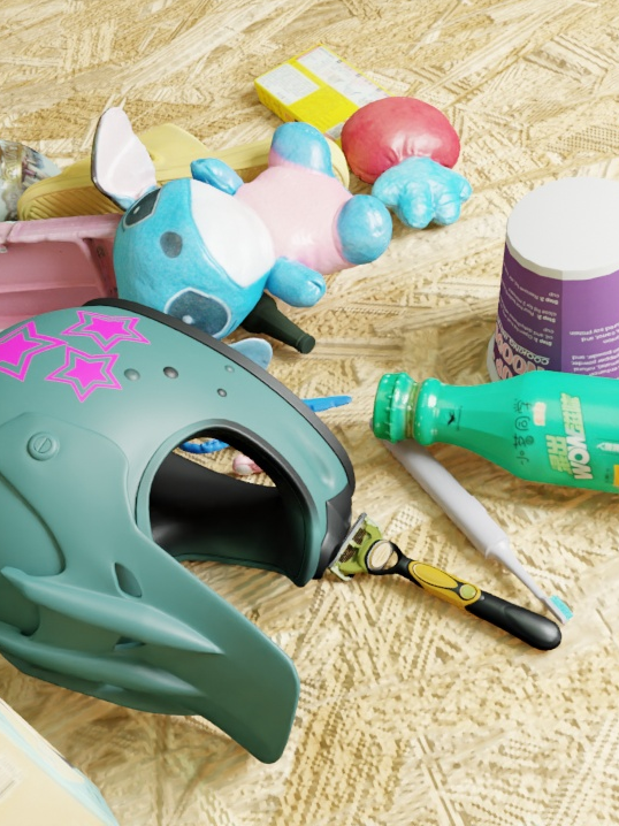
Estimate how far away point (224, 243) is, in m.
0.703
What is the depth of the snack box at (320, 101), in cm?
93.2
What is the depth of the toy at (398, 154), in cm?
83.5
